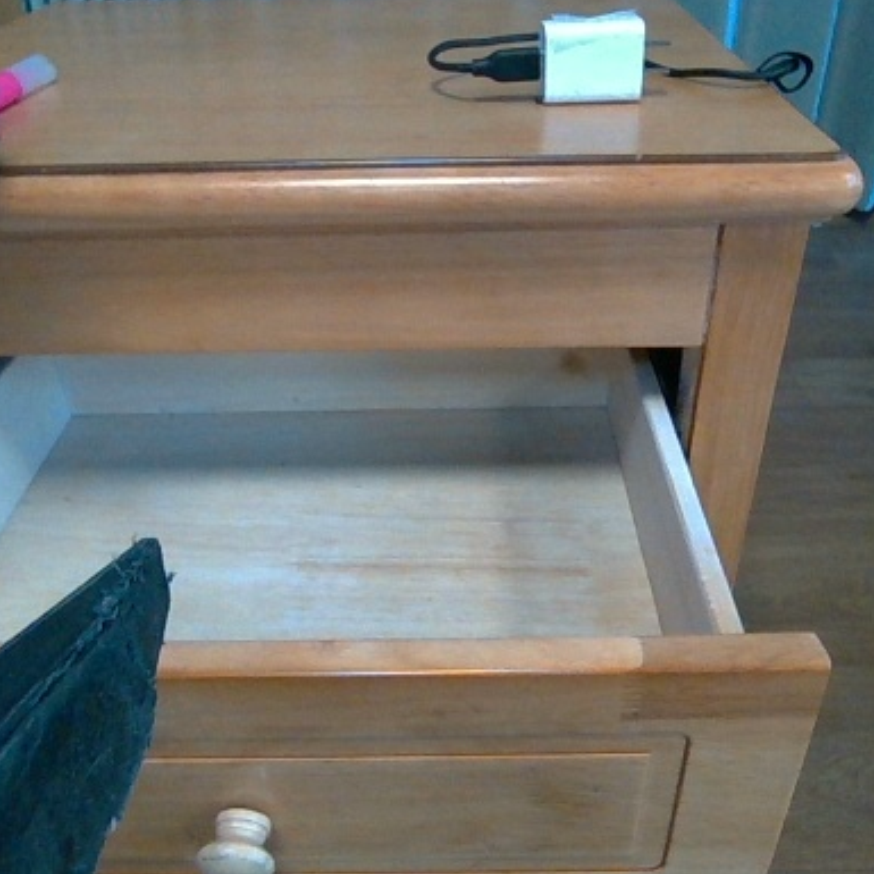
the drawer at <291, 657> distance from fingertips (centimeters) = 19
